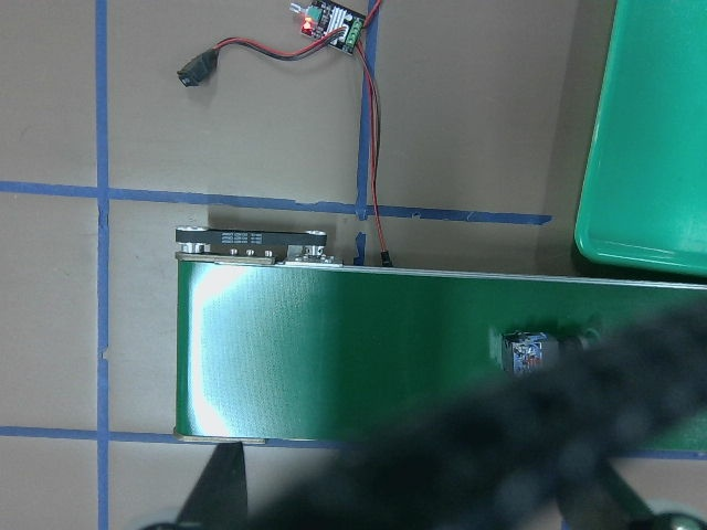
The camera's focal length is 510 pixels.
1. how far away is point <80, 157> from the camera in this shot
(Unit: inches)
The range from the camera to point <80, 157> is 18.4 in.
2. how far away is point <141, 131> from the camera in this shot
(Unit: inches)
The range from the camera to point <141, 131> is 18.4 in.
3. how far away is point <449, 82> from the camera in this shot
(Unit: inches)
The range from the camera to point <449, 82> is 18.7 in.
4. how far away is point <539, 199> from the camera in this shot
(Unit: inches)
The range from the camera to point <539, 199> is 19.4 in.
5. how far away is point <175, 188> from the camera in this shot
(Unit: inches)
The range from the camera to point <175, 188> is 18.7 in.
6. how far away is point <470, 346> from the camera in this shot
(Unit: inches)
The range from the camera to point <470, 346> is 17.1 in.
